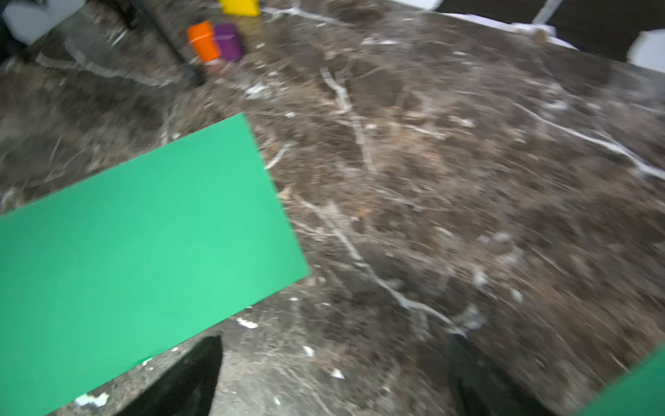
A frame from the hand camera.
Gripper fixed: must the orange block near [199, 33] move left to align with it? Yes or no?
no
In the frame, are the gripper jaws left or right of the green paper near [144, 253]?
right
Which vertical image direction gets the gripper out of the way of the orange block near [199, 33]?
down
